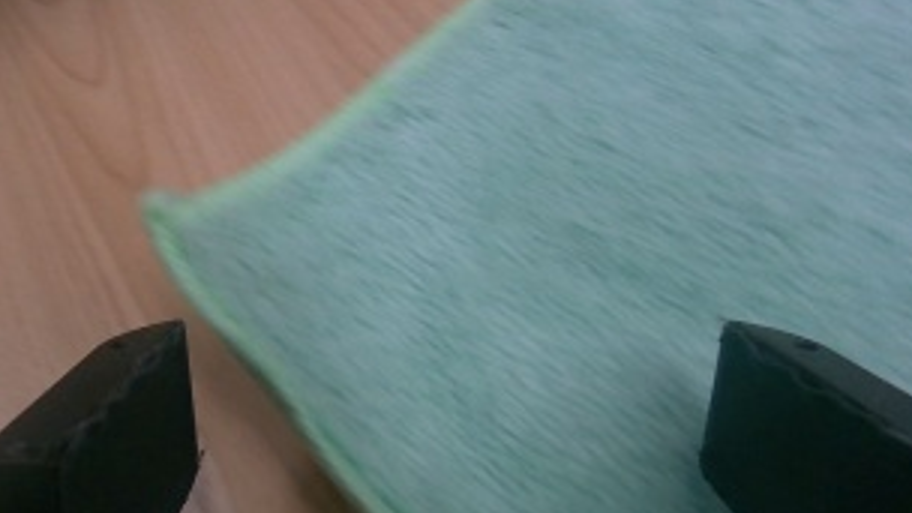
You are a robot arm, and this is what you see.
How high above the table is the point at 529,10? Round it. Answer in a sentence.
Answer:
It's 0.00 metres up.
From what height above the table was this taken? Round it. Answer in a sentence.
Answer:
The camera is at 0.12 metres.
